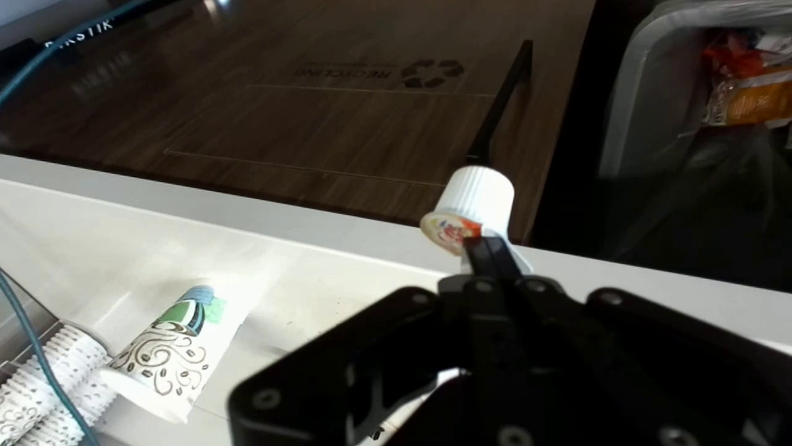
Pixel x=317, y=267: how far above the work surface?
0.0 centimeters

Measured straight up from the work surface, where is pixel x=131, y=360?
9.6 centimeters

